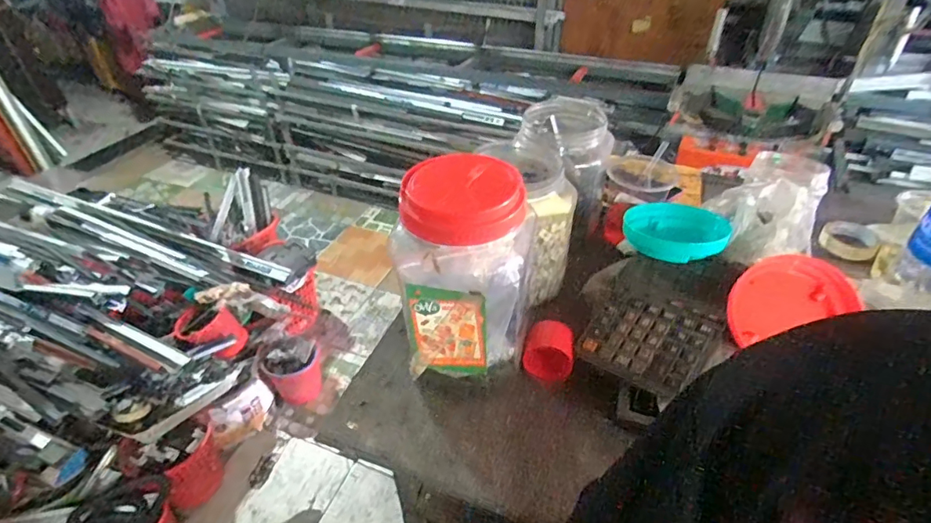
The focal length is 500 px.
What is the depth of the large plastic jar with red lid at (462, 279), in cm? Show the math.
Opposite edges: (465, 152), (456, 377)
Actual size ≈ 27.0 cm
Size in the image = sqrt((465 - 456)^2 + (377 - 152)^2) = 225 px
Depth = focal length * actual size / size in the image = 500 * 27.0 / 225 = 60.0 cm
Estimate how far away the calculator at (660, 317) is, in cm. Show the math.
Opposite edges: (582, 333), (729, 333)
Actual size ≈ 18.9 cm
Size in the image = 729 - 582 = 147 px
Depth = focal length * actual size / size in the image = 500 * 18.9 / 147 = 64.3 cm
